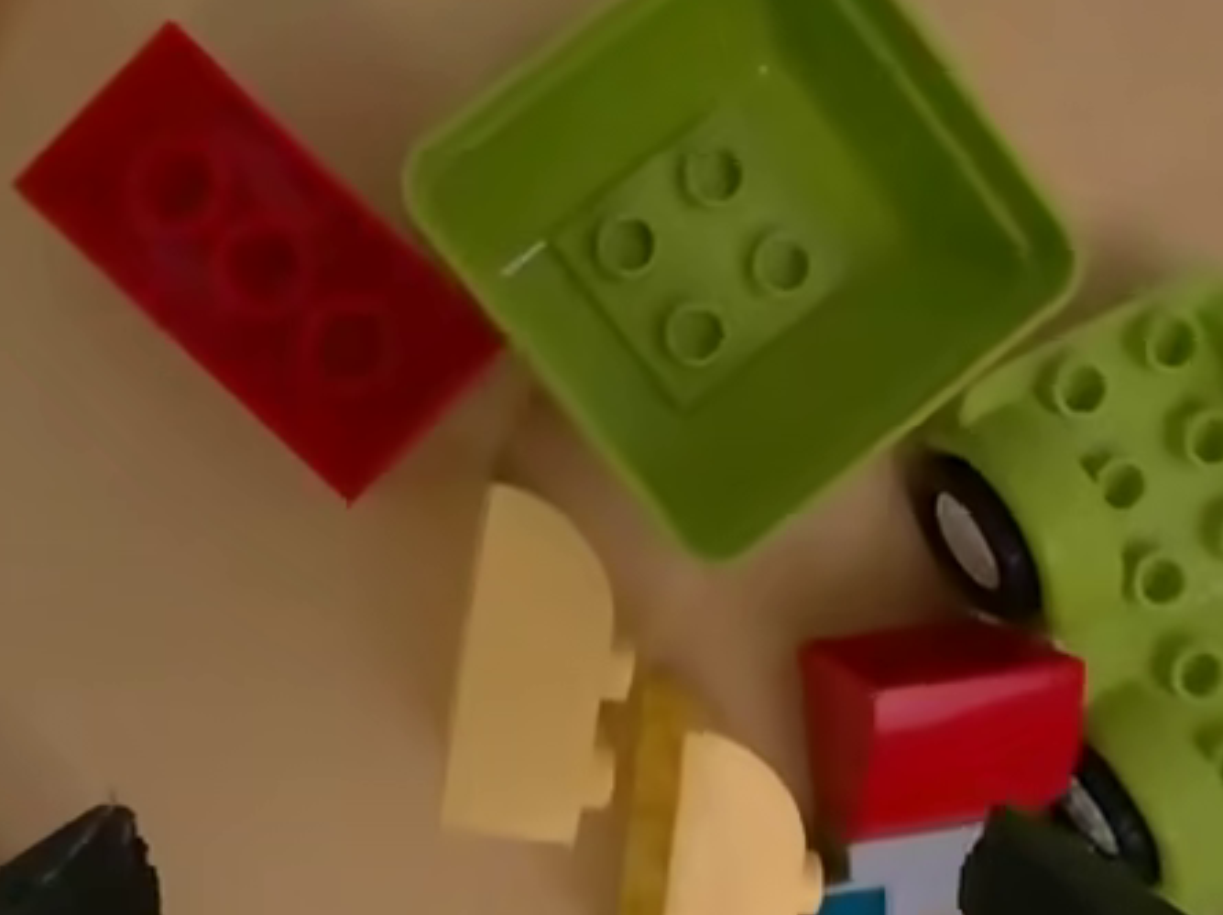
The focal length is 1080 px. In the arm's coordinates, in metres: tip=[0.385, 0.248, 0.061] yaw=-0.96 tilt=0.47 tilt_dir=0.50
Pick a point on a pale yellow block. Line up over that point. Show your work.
Pale yellow block: pixel (542, 660)
Where the gripper would land: (528, 729)
Offset right in the image: about 0.002 m
Offset up in the image: about 0.010 m
Image right, in the arm's axes = (cos(yaw), sin(yaw)) = (cos(-0.96), sin(-0.96)) = (0.574, -0.819)
Image up, in the arm's axes = (-sin(yaw), cos(yaw)) = (0.819, 0.574)
Move = offset right * image right + offset up * image up = 0.002 * (0.574, -0.819) + 0.010 * (0.819, 0.574) = (0.009, 0.004) m
Goal = tip + move = (0.385, 0.248) + (0.009, 0.004) = (0.394, 0.252) m
Length of the move = sqrt(0.009^2 + 0.004^2) = 0.010 m
Lined up to begin with (within 0.02 m)? 0.010 < 0.02, so yes
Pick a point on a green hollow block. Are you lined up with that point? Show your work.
Green hollow block: pixel (737, 215)
Where the gripper would land: (528, 729)
Offset right in the image: about 0.032 m
Offset up in the image: about 0.075 m
Image right, in the arm's axes = (cos(yaw), sin(yaw)) = (cos(-0.96), sin(-0.96)) = (0.574, -0.819)
Image up, in the arm's axes = (-sin(yaw), cos(yaw)) = (0.819, 0.574)
Move = offset right * image right + offset up * image up = 0.032 * (0.574, -0.819) + 0.075 * (0.819, 0.574) = (0.080, 0.017) m
Goal = tip + move = (0.385, 0.248) + (0.080, 0.017) = (0.465, 0.265) m
Length of the move = sqrt(0.080^2 + 0.017^2) = 0.082 m
Lined up (within 0.02 m)? 0.082 >= 0.02, so no
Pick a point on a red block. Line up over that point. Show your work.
Red block: pixel (212, 221)
Where the gripper would land: (528, 729)
Offset right in the image: about -0.045 m
Offset up in the image: about 0.073 m
Image right, in the arm's axes = (cos(yaw), sin(yaw)) = (cos(-0.96), sin(-0.96)) = (0.574, -0.819)
Image up, in the arm's axes = (-sin(yaw), cos(yaw)) = (0.819, 0.574)
Move = offset right * image right + offset up * image up = -0.045 * (0.574, -0.819) + 0.073 * (0.819, 0.574) = (0.034, 0.079) m
Goal = tip + move = (0.385, 0.248) + (0.034, 0.079) = (0.419, 0.327) m
Length of the move = sqrt(0.034^2 + 0.079^2) = 0.086 m
Lined up to begin with (within 0.02 m)? 0.086 >= 0.02, so no
